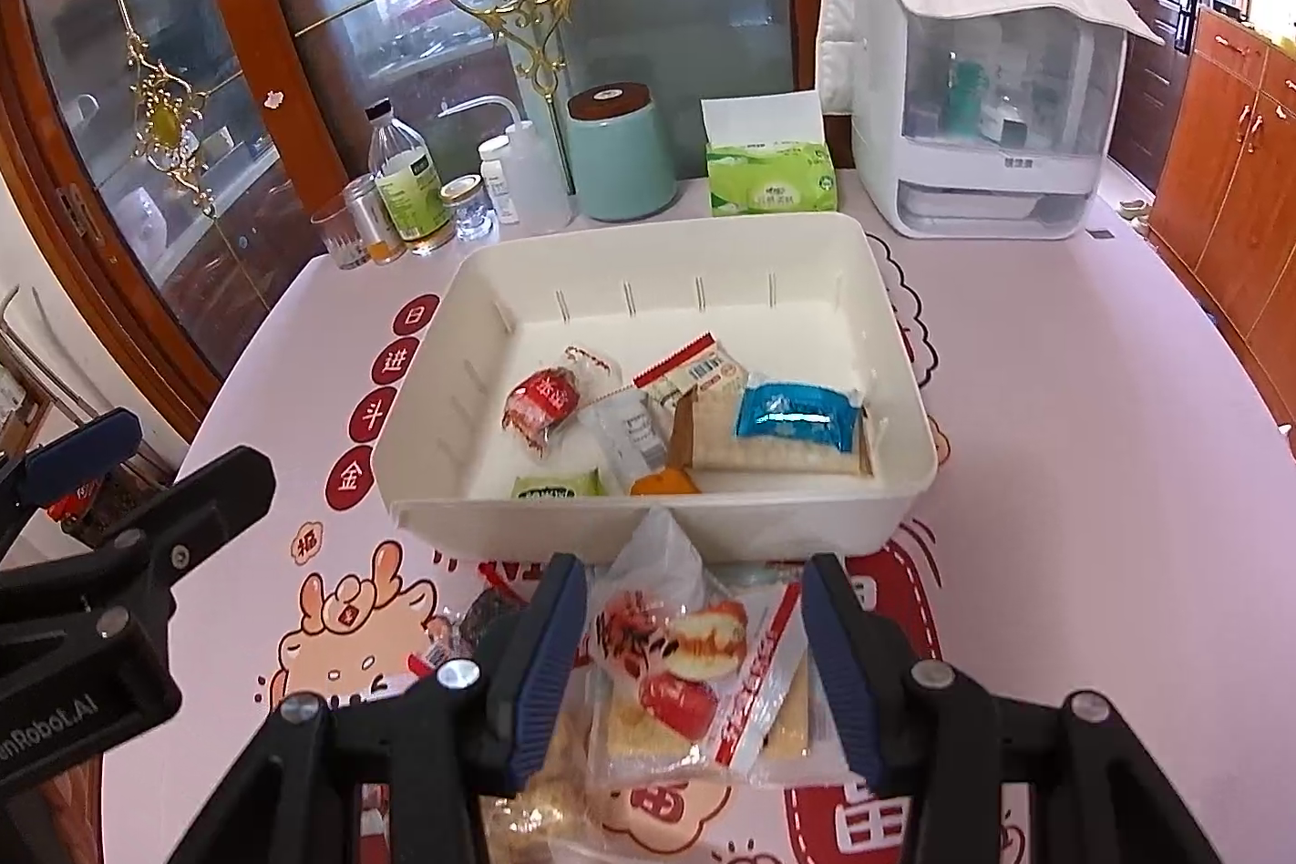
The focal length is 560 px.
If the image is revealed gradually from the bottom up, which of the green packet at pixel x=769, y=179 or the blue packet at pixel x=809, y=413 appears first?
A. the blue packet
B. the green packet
A.
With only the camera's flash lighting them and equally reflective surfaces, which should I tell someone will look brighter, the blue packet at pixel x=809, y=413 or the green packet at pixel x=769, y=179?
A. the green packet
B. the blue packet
B.
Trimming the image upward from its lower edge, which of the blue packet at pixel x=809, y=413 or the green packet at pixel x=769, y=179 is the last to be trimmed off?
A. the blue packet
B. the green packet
B.
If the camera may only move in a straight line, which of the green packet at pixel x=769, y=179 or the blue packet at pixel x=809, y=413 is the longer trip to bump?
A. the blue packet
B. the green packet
B.
